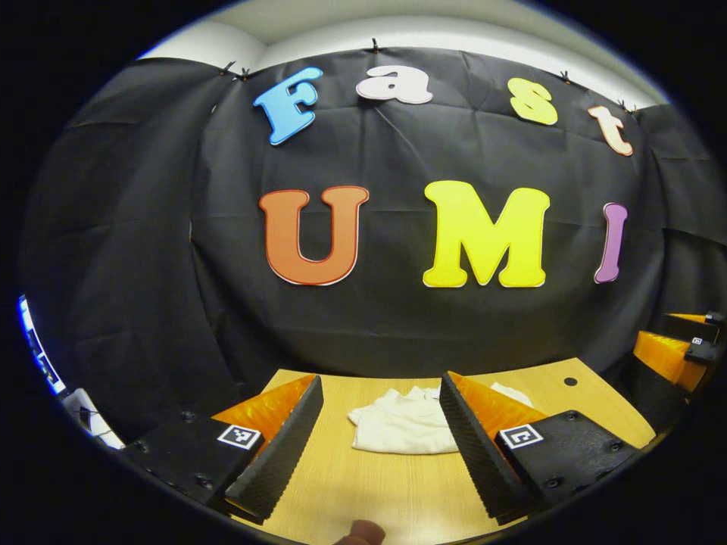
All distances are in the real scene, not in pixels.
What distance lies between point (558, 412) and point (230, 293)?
1.033 metres

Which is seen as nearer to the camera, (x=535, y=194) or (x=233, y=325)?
(x=535, y=194)

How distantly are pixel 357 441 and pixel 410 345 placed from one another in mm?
338

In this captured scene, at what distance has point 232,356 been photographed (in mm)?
751

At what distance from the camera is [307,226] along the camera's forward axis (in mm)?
643

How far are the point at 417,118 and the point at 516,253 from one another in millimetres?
519

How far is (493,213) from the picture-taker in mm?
557

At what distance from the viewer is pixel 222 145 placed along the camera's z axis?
1.996ft

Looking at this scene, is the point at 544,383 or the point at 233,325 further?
the point at 233,325

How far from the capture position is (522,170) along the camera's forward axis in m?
0.526

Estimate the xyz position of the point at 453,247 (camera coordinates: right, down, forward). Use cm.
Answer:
(22.9, -7.5, 58.7)

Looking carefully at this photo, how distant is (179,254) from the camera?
627 mm

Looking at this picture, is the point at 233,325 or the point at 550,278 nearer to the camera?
the point at 550,278

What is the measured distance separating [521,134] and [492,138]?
11.8 centimetres

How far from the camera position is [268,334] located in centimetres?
71.0

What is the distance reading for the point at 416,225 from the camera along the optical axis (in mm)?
600

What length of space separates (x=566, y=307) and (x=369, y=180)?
2.429 feet

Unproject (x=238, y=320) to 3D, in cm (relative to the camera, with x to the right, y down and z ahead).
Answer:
(-42.2, 17.8, 72.4)

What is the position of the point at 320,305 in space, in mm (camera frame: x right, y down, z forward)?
(-122, 104, 669)

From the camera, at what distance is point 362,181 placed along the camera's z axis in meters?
0.608

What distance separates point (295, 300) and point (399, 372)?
1.288 feet
